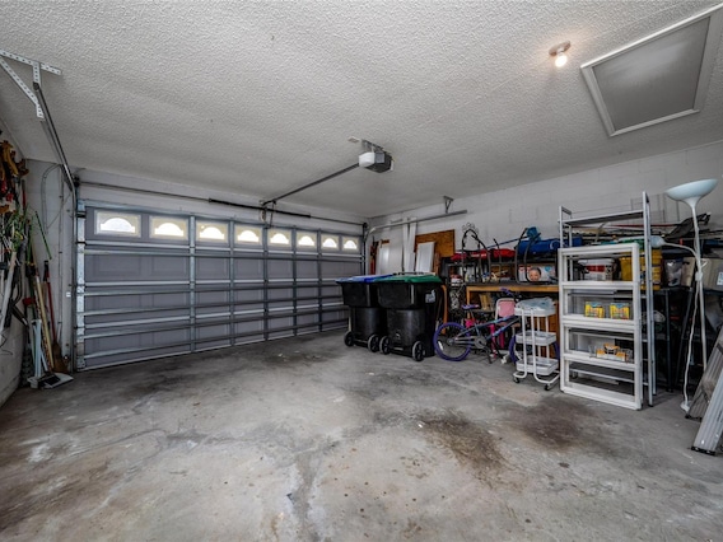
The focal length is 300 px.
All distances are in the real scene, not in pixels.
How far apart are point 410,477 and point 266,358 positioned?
3262 millimetres

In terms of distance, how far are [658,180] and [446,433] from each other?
14.5ft

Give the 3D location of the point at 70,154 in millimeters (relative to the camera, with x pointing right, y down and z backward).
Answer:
(-3605, -1442, -3754)

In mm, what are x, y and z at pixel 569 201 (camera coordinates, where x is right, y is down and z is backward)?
(3269, -1089, -4701)

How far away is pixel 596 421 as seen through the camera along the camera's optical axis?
2.41 metres

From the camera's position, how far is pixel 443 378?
350 cm

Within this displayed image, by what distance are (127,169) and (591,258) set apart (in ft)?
20.3

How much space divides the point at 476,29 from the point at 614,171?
12.3 ft

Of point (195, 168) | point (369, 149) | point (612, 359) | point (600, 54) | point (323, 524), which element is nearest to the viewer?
point (323, 524)

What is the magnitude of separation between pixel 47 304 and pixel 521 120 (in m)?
6.01

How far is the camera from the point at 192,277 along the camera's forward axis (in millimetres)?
5015

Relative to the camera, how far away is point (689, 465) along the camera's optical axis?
1.86 meters

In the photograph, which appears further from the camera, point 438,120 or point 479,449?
point 438,120

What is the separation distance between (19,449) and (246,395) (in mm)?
1551

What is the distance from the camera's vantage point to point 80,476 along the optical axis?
1837mm

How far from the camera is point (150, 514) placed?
1524 mm

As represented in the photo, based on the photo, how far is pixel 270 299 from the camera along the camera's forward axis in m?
5.85

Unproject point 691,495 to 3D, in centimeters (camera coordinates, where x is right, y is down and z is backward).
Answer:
(177, 120, -159)

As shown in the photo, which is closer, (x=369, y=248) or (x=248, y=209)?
(x=248, y=209)

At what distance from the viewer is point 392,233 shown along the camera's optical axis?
24.2 feet

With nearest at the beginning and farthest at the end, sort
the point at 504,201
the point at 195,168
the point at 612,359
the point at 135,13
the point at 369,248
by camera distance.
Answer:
the point at 135,13
the point at 612,359
the point at 195,168
the point at 504,201
the point at 369,248

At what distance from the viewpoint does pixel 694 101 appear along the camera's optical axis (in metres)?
2.68

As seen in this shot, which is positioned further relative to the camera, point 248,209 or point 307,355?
point 248,209
